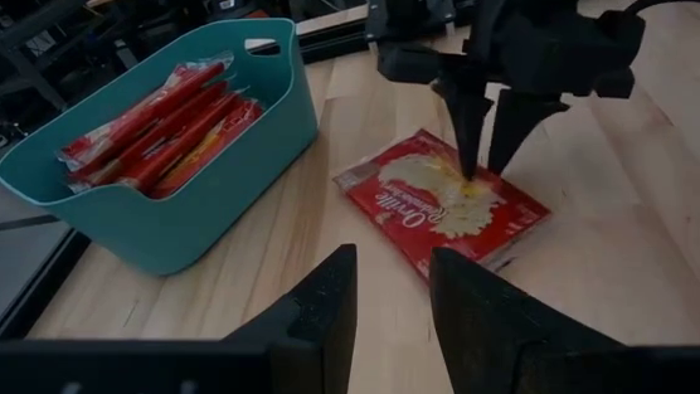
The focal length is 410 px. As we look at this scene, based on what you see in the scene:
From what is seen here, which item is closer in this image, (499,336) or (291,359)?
(291,359)

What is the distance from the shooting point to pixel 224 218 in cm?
38.1

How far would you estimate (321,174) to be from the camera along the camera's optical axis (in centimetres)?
41.2

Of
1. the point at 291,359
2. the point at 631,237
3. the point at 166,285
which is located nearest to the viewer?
the point at 291,359

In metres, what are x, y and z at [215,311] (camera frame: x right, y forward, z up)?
(-0.106, 0.326, -0.091)

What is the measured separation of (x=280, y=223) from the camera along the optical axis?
379 millimetres

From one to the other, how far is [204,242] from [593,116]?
0.365 meters

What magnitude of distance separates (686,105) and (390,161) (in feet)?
0.833

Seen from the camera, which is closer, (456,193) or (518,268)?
(518,268)

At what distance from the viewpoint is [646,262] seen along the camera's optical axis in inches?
9.76

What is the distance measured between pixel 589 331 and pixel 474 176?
284mm

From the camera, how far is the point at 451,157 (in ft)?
1.179

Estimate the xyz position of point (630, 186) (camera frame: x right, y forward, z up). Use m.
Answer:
(0.206, 0.291, 0.007)

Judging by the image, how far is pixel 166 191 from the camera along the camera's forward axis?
0.354 metres

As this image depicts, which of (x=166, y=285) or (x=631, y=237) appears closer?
(x=631, y=237)

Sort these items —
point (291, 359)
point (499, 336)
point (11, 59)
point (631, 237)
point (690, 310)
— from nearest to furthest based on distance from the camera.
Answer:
point (291, 359)
point (499, 336)
point (690, 310)
point (631, 237)
point (11, 59)

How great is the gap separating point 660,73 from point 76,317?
0.580m

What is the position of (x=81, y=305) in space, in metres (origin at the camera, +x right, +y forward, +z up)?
(-0.247, 0.380, -0.100)

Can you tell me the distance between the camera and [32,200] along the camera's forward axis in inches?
11.75

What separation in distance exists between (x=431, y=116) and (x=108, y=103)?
33.7cm

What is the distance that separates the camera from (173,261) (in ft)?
1.174

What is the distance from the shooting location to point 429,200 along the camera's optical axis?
1.086 feet

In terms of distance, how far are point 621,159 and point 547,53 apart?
14.6cm
